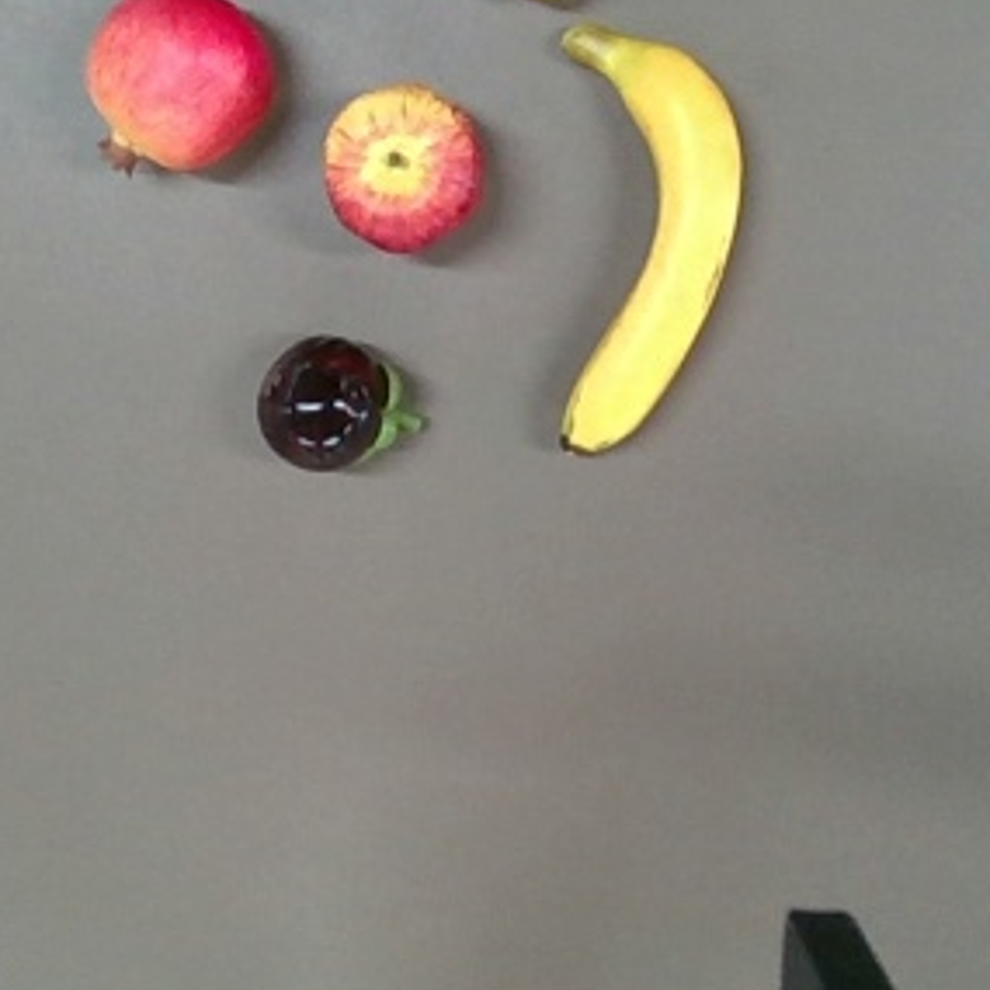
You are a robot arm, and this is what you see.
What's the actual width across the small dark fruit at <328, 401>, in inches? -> 2.7 inches
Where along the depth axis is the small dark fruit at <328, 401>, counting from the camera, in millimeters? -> 603 millimeters
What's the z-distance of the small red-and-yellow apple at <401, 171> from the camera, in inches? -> 22.4 inches
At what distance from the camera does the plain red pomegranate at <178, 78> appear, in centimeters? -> 56.4 centimeters
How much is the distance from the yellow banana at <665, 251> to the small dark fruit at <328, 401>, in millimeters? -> 163 millimeters
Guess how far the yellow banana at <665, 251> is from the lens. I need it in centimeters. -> 59.2 centimeters
